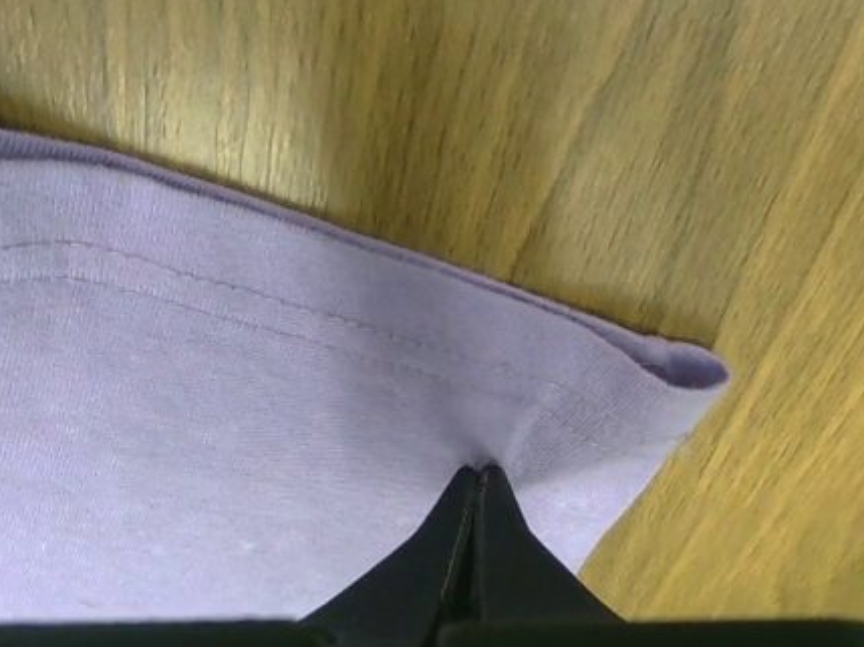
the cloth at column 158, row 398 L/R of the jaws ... Left
